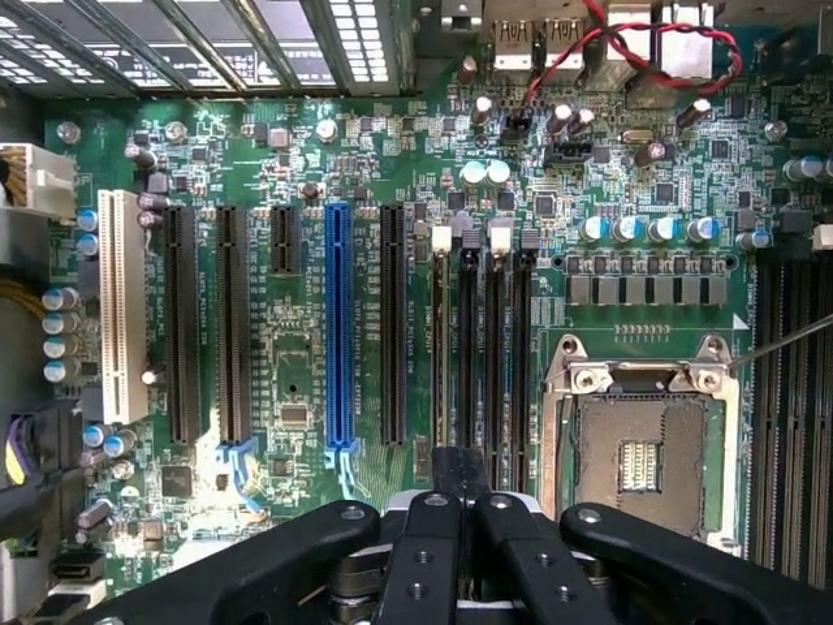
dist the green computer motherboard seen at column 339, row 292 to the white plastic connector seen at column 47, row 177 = 10.9 cm
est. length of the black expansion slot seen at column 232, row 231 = 8.8 cm
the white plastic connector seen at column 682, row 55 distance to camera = 16.2 cm
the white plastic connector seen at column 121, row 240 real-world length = 8.3 cm
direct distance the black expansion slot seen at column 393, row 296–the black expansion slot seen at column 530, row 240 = 5.3 cm
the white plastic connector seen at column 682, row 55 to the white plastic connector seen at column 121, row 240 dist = 20.0 cm
